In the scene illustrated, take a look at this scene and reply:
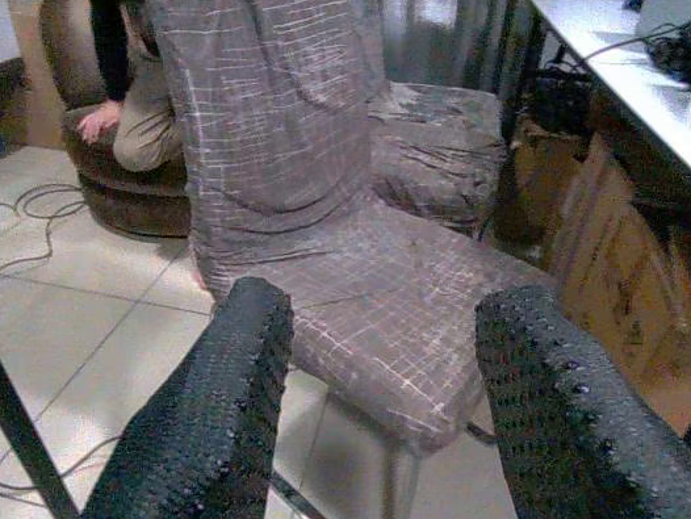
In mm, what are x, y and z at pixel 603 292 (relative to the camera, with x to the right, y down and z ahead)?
(415, 53, 852)

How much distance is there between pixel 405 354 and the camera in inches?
25.39

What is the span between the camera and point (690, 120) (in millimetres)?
620

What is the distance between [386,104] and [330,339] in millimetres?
849

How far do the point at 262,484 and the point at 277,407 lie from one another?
0.013 metres

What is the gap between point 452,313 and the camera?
712mm

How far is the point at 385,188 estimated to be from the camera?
104.2 cm

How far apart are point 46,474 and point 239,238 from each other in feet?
1.281

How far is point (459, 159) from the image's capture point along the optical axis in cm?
110.1

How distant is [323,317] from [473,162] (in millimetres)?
562

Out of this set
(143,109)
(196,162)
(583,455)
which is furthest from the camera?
(143,109)

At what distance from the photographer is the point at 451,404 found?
1.995 ft

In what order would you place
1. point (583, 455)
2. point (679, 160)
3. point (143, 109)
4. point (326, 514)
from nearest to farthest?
1. point (583, 455)
2. point (679, 160)
3. point (326, 514)
4. point (143, 109)

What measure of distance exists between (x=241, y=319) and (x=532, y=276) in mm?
773

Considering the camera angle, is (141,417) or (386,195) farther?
(386,195)

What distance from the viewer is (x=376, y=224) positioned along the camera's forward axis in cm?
89.1

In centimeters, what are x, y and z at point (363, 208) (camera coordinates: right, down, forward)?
(3.1, -8.9, 92.8)

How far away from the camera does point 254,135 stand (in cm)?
74.9

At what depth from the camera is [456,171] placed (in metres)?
1.057

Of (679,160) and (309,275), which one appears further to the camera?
(309,275)

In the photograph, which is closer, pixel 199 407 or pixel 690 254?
pixel 199 407

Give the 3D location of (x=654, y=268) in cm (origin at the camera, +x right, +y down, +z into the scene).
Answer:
(39.9, 1.2, 68.4)

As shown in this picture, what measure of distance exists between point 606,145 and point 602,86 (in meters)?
0.238
